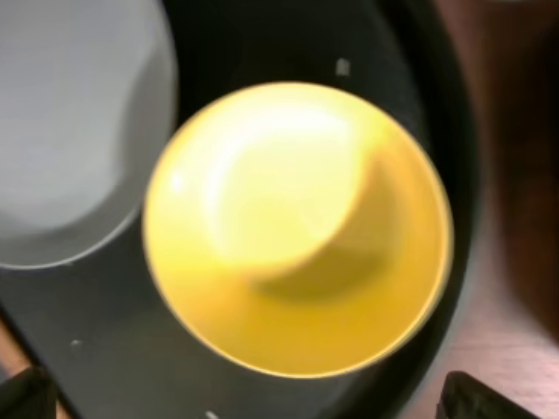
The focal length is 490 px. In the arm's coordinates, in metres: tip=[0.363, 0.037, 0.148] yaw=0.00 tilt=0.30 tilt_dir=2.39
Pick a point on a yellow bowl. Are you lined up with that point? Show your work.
Yellow bowl: pixel (296, 214)
Where the gripper would land: (314, 221)
Gap right in the picture ≈ -0.009 m
Gap up in the picture ≈ 0.003 m
Picture right, in the arm's axes = (cos(yaw), sin(yaw)) = (cos(0.00), sin(0.00)) = (1.000, 0.000)
Picture up, in the arm's axes = (-sin(yaw), cos(yaw)) = (0.000, 1.000)
Move = gap right · picture right + gap up · picture up = -0.009 · (1.000, 0.000) + 0.003 · (0.000, 1.000) = (-0.009, 0.003) m
Goal = tip + move = (0.363, 0.037) + (-0.009, 0.003) = (0.354, 0.040) m
Distance to move = √((-0.009)² + 0.003²) = 0.009 m
Lined up (within 0.02 m)? 0.009 < 0.02, so yes
